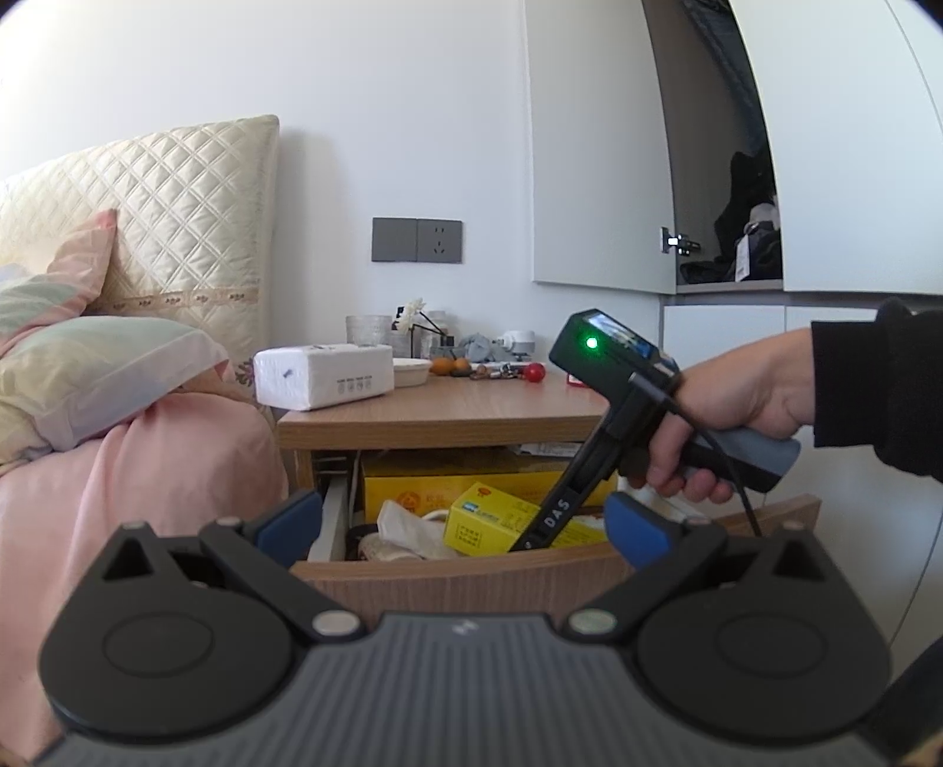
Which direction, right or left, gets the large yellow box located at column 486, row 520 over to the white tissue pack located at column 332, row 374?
left
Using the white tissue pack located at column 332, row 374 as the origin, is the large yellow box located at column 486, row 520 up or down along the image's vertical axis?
down
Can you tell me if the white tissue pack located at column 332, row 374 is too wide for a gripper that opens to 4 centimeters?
yes
